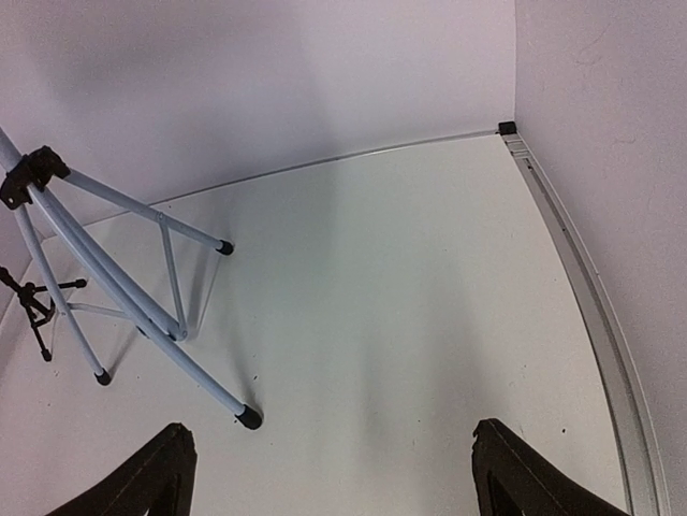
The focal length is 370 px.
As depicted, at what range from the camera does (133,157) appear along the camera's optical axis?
2.048 feet

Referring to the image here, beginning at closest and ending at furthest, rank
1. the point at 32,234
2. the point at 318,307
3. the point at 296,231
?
1. the point at 32,234
2. the point at 318,307
3. the point at 296,231

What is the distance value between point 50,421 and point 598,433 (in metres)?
0.709

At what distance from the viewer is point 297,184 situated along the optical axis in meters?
0.593

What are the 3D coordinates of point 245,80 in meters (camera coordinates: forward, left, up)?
(0.523, 0.143, 0.280)

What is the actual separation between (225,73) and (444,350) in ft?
1.644

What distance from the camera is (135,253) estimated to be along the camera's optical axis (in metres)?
0.606

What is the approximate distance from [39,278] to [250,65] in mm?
681

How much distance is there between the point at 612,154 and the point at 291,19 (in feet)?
1.466

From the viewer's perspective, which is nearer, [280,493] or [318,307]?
[280,493]

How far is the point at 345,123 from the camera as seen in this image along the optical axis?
587 mm

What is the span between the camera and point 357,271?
0.451 meters

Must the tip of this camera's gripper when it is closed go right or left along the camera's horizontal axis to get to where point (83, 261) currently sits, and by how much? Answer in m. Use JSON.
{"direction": "left", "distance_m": 0.206}

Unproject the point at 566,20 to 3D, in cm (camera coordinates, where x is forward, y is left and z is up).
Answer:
(30.3, -26.2, 27.0)

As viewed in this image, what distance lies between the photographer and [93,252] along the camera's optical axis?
264 mm

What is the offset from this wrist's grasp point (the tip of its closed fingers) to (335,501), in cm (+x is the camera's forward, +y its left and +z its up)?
(19.7, 0.0, -17.1)

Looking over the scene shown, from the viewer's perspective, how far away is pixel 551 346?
0.325 m

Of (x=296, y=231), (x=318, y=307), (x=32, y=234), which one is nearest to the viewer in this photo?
(x=32, y=234)

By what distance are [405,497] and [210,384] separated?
0.681 feet

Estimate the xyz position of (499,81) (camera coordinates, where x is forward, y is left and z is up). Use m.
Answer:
(0.515, -0.267, 0.289)

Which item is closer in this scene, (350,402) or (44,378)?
(350,402)

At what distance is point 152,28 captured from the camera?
439 mm

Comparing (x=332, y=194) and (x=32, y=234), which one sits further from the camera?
(x=332, y=194)

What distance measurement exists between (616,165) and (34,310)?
2.971 ft

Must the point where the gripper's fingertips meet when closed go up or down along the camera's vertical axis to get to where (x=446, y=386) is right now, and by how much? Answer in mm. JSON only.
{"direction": "down", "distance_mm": 72}

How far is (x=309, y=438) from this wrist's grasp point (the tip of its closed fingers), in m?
0.275

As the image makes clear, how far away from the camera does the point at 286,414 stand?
1.177 ft
